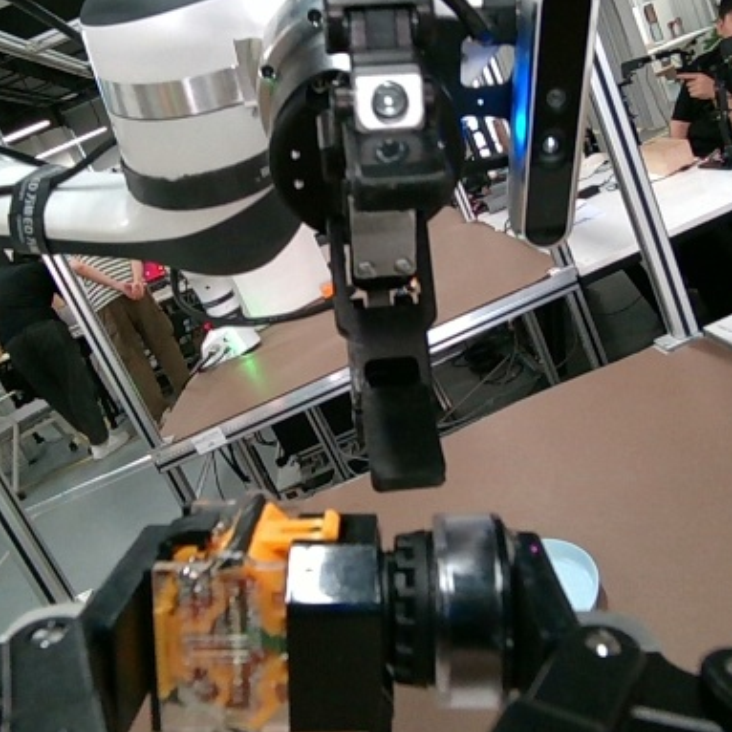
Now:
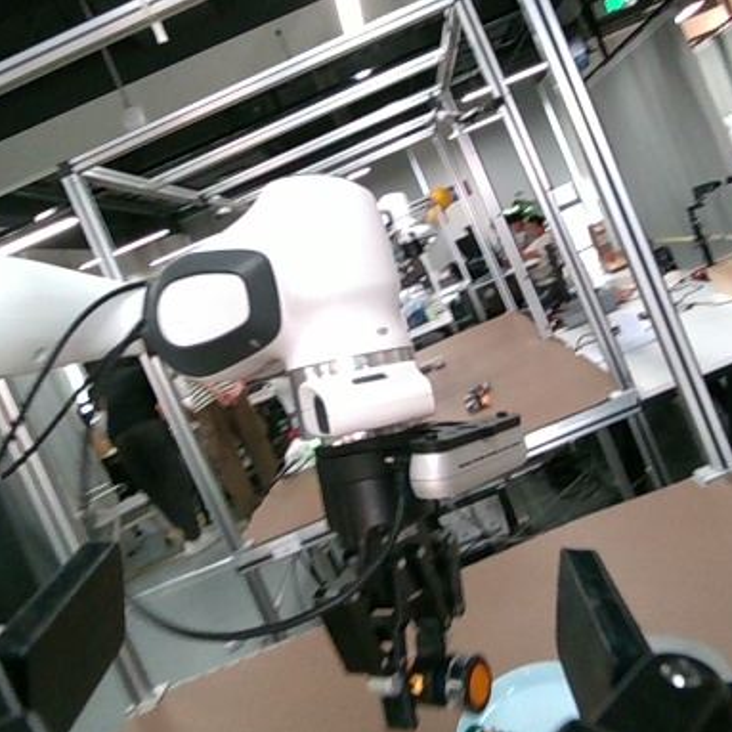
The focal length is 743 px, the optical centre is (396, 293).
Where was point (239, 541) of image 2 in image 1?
[158, 438]
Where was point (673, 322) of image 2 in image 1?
[641, 180]
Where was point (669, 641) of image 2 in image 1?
[657, 510]
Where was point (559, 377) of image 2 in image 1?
[487, 258]
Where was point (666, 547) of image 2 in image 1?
[636, 416]
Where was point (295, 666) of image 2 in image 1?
hidden
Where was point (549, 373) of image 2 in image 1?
[476, 255]
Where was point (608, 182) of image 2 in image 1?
hidden
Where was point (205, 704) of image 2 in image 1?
hidden
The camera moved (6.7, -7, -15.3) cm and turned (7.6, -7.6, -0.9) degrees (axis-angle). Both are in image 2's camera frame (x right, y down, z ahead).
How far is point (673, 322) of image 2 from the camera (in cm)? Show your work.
Match in image 1: (641, 180)
Lens distortion: small
With the camera's turn undone = (641, 180) rotated by (-7.6, 7.6, 0.9) degrees = (754, 281)
Parallax in x = 754 - 673 = 81 px
Pixels from centre = 754 - 396 = 358 px
Depth = (focal length * move right - pixels from centre * move ahead) / parallax = (743 * 6.7 - 358 * (-15.3)) / 81 = (4978.1 - (-5477.4)) / 81 = 10455.5 / 81 = 129.1 cm
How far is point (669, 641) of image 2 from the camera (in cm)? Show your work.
Match in image 1: (657, 510)
Lens distortion: small
With the camera's turn undone = (657, 510) rotated by (-7.6, 7.6, 0.9) degrees = (787, 645)
Parallax in x = 787 - 669 = 118 px
Pixels from centre = 787 - 396 = 391 px
Depth = (focal length * move right - pixels from centre * move ahead) / parallax = (743 * 6.7 - 391 * (-15.3)) / 118 = (4978.1 - (-5982.3)) / 118 = 10960.4 / 118 = 92.9 cm
